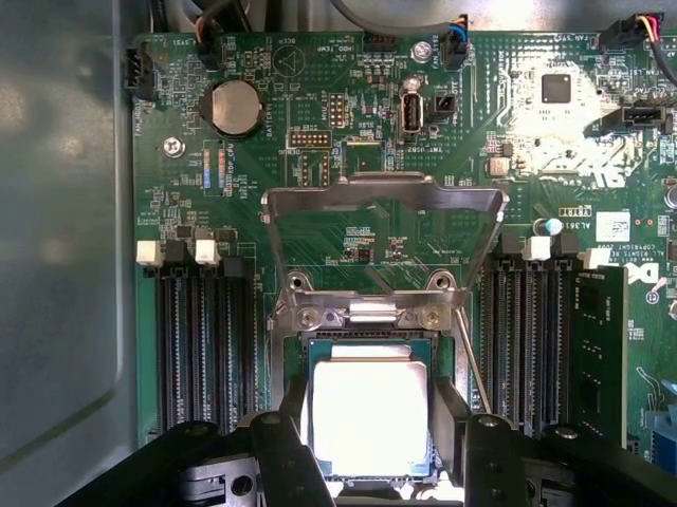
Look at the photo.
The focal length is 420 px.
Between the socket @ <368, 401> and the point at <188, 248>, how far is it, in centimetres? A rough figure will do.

About 9 centimetres

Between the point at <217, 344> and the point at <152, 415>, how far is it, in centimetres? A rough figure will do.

About 4 centimetres

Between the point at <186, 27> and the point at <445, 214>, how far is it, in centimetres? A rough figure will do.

About 13 centimetres

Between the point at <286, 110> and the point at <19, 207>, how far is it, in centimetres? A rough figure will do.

About 9 centimetres

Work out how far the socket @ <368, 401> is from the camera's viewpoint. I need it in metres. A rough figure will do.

About 0.15 metres

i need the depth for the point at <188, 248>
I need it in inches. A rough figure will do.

About 6 inches

